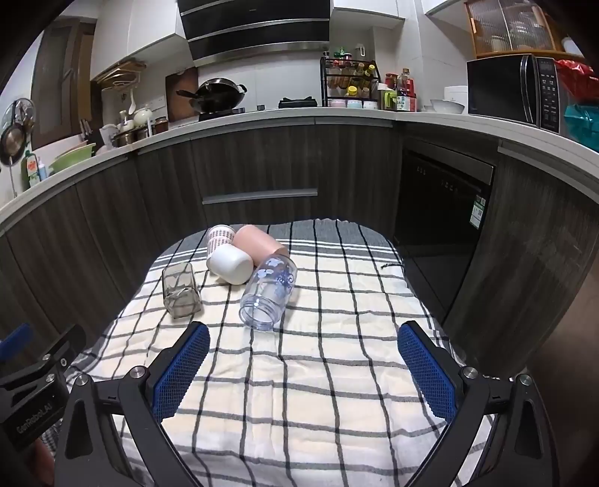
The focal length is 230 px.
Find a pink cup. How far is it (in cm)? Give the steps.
Position in the image: (250, 239)
Endpoints: (251, 257), (269, 235)
Size in the image = sqrt((269 - 251)**2 + (257 - 235)**2) = 28 px
Real size ~ 5.7 cm
Distance = focal length * real size / size in the image = 230 * 5.7 / 28 = 46.8 cm
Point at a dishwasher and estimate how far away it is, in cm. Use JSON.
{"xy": [444, 185], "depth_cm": 63.2}
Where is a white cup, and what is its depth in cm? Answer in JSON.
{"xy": [229, 262], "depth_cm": 40.4}
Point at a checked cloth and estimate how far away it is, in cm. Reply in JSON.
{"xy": [319, 399], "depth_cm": 23.8}
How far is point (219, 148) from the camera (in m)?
0.948
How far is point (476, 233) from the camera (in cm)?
49.1
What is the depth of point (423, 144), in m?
0.716
